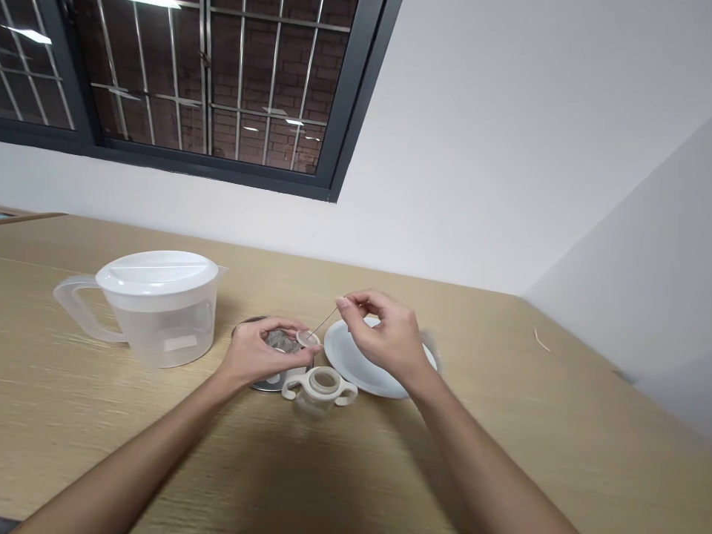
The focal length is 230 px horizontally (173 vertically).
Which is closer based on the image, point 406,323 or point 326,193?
point 406,323

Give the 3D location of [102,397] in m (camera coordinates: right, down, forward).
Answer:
(-0.346, 0.238, 0.264)

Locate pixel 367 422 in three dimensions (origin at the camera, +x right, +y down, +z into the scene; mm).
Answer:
(15, 298, 342)

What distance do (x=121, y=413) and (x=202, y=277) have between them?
25.7 cm

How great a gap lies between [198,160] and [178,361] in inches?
30.64

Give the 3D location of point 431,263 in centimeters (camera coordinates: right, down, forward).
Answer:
(33.7, -2.1, 113.5)

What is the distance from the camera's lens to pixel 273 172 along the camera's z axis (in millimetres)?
717

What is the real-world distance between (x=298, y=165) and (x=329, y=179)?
1053 millimetres

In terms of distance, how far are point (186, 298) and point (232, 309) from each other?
259mm

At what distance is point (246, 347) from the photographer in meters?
0.25

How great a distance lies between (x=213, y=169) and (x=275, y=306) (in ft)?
2.10

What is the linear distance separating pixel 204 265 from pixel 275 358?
187 millimetres

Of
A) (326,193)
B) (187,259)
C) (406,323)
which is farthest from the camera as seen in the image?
(326,193)

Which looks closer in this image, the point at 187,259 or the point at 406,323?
the point at 406,323

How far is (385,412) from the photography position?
36.4cm

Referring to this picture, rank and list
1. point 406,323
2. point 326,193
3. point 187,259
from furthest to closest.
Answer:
point 326,193 > point 187,259 > point 406,323

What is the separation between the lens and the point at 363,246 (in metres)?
1.07

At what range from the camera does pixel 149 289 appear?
0.817 ft

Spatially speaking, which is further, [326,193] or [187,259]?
[326,193]

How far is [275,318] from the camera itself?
0.926ft

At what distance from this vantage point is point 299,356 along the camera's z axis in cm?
25.8

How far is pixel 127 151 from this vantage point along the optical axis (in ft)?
2.14

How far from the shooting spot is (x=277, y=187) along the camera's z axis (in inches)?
28.92
